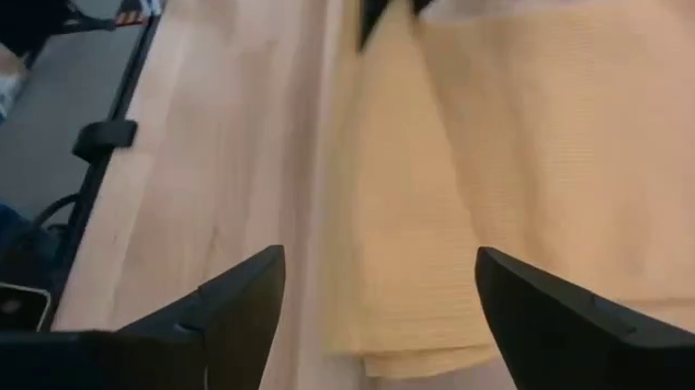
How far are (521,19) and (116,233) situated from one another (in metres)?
0.362

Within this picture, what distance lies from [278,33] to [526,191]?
0.255m

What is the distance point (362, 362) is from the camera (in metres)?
0.201

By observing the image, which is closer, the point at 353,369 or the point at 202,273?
the point at 353,369

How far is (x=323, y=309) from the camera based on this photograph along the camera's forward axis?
0.714 ft

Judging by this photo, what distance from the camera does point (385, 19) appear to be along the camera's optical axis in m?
0.227

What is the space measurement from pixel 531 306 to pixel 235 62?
1.056ft

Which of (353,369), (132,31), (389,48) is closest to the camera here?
(353,369)

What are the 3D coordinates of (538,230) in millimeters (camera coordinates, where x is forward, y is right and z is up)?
(214, 117, -22)

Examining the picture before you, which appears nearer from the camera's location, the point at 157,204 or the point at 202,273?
the point at 202,273

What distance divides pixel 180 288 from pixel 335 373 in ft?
0.399

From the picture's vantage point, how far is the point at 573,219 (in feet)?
0.698

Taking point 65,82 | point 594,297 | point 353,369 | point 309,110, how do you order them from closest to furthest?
point 594,297 < point 353,369 < point 309,110 < point 65,82

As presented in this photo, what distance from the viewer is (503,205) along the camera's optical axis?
225 mm

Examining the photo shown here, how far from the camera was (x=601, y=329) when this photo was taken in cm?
6.0

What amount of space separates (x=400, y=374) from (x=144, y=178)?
24.5 cm

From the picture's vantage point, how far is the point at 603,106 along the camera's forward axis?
0.788 feet

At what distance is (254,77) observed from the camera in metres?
0.313

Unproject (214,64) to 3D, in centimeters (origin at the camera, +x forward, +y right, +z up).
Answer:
(33.0, -12.4, 12.2)

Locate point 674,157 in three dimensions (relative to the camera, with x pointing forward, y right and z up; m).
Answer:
(0.217, 0.204, 0.024)

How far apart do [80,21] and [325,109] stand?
228.8 centimetres

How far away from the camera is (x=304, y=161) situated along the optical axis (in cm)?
26.7
